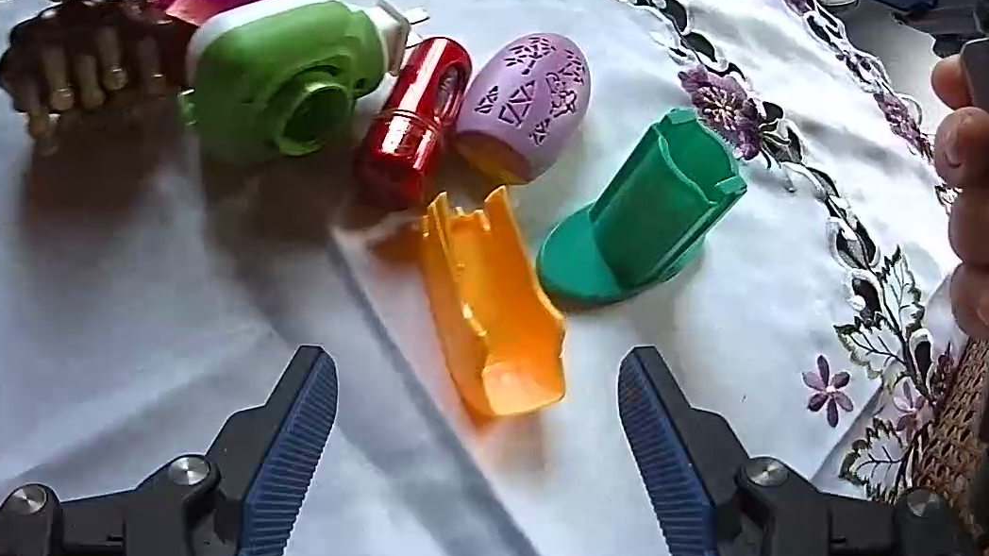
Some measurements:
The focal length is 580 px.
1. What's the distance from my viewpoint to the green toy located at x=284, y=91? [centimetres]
15.9 cm
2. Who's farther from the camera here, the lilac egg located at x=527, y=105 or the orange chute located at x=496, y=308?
the lilac egg
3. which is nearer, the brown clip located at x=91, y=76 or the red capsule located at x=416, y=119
the brown clip
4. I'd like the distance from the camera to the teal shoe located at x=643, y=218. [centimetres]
17.5 cm
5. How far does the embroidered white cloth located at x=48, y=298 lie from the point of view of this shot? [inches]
5.5 in
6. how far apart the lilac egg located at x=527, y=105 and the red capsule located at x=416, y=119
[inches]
1.6 in
